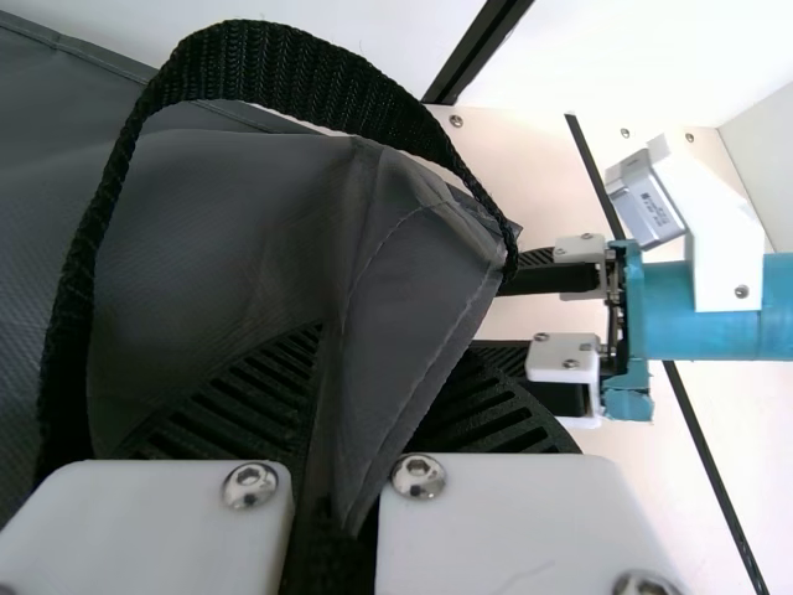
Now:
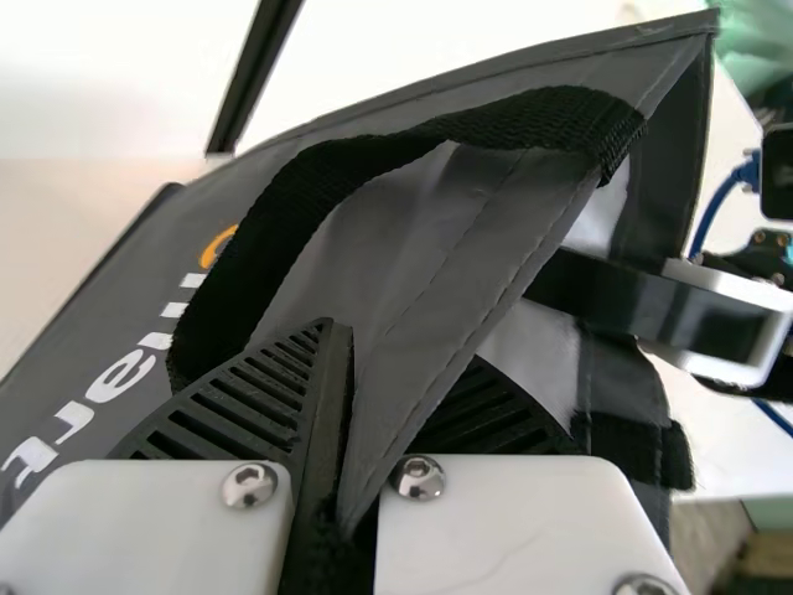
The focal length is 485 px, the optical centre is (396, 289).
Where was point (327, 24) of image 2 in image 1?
out of view
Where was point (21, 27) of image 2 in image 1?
out of view
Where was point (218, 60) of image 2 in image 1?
out of view
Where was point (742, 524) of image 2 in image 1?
out of view
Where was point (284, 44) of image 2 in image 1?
out of view
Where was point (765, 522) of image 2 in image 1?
out of view
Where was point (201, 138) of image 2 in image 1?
[437, 58]
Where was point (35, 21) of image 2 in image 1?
out of view
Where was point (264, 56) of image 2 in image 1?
out of view
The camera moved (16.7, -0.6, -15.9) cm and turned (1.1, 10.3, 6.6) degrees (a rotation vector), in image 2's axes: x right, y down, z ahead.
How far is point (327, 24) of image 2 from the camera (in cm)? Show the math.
Same point in image 1: out of view, so can't triangulate
Depth ≈ 49.4 cm
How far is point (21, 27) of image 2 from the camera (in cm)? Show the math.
Same point in image 1: out of view, so can't triangulate
Depth ≈ 37.0 cm
